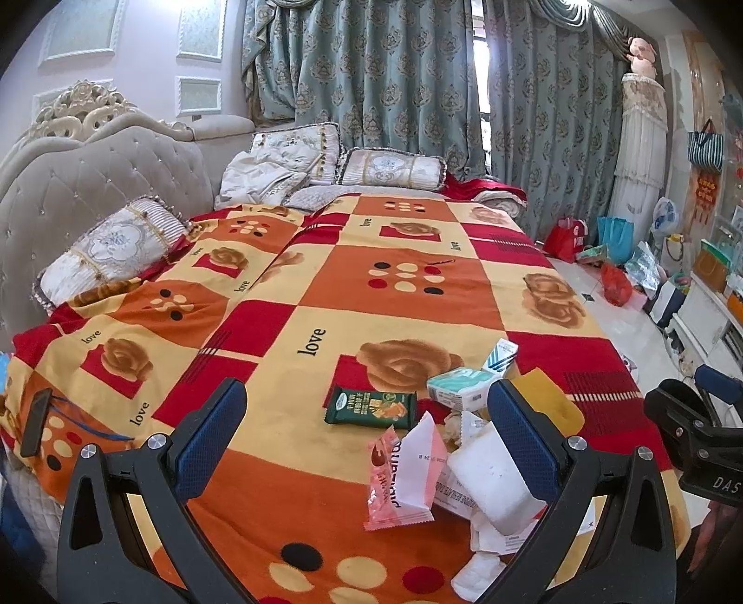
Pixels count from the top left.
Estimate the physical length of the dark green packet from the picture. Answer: about 9.2 centimetres
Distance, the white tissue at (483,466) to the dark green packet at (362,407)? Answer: about 14.9 centimetres
